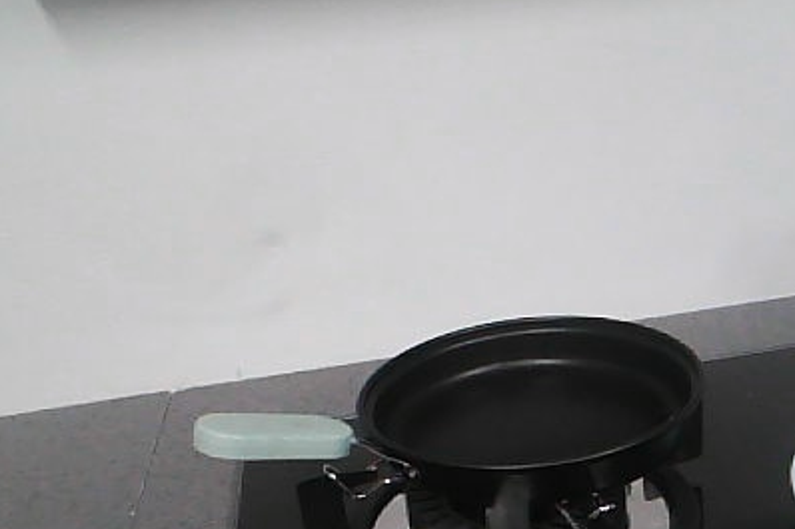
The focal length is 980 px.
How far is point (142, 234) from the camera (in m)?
0.67
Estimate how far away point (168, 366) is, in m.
0.71
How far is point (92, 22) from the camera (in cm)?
60.9
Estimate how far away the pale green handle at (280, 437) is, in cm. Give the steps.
Real size ~ 6.4 cm
Edges: (194, 437), (352, 437)
Size in pixels = 352 - 194 = 158 px
Distance = focal length * real size / size in pixels = 980 * 6.4 / 158 = 39.7 cm
